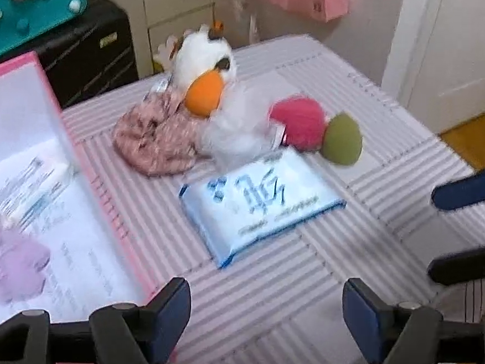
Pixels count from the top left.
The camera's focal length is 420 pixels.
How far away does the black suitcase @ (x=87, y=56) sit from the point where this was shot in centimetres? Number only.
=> 87.1
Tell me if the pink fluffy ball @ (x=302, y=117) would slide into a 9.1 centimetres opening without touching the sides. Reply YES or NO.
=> YES
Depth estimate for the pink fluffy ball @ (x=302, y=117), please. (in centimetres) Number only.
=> 40.5
